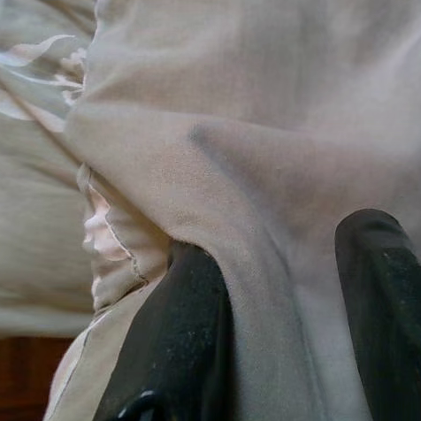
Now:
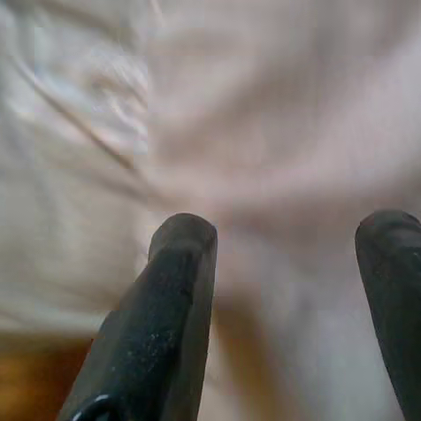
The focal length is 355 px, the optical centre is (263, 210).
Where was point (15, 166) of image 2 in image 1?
out of view
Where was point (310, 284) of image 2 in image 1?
hidden
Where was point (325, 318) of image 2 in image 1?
hidden
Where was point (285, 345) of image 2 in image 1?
hidden
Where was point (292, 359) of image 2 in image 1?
hidden
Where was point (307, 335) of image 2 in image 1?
hidden
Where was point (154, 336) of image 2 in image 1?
on the gripper
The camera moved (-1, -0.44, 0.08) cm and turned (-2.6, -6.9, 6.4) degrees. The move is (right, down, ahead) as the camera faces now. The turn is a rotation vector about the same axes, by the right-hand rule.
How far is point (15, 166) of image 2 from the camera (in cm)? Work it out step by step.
Same point in image 1: out of view, so can't triangulate
Depth by eye ~ 24.5 cm
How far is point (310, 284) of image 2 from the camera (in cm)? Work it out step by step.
Same point in image 1: hidden, so can't triangulate
Depth by eye ~ 13.7 cm
